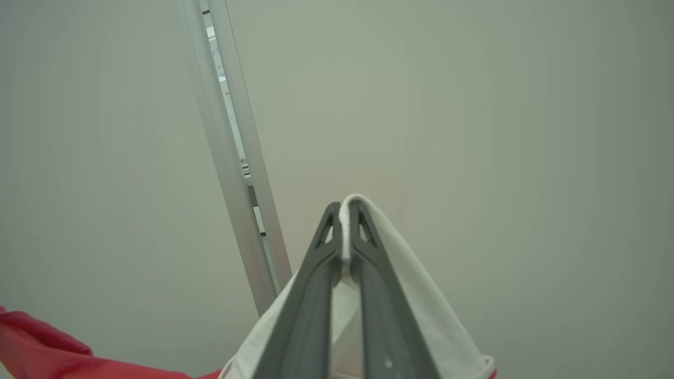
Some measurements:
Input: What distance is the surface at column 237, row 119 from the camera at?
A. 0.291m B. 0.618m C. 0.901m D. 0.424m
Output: D
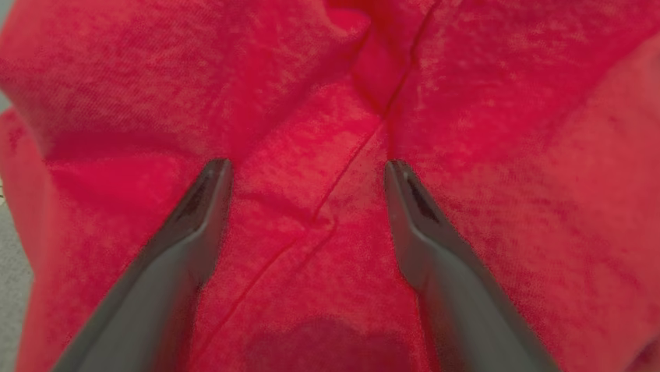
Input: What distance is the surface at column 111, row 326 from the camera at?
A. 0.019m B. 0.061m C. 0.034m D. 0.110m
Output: B
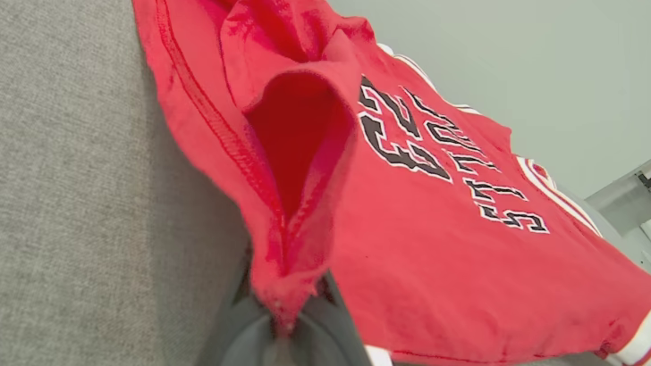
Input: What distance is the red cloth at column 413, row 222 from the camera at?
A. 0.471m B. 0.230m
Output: B
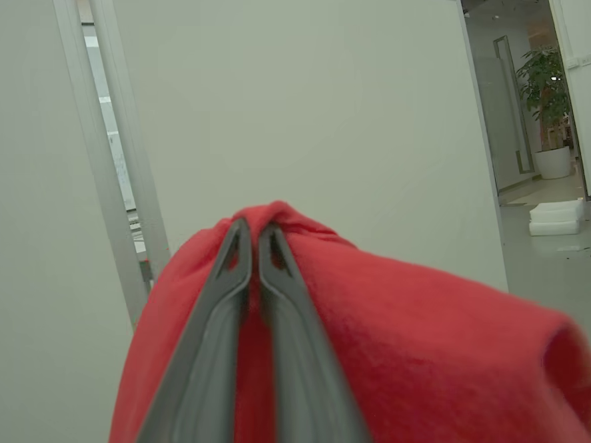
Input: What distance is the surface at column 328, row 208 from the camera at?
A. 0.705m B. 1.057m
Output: A
